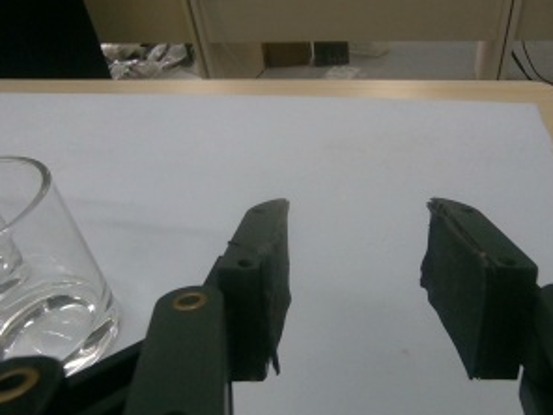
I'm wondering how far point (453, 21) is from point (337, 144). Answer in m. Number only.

1.379

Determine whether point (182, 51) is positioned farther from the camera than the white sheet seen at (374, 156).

yes

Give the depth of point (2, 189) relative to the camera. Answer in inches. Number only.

7.5

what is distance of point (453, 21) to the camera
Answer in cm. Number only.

139.6

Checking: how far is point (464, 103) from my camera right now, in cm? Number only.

34.1

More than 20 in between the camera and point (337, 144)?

no

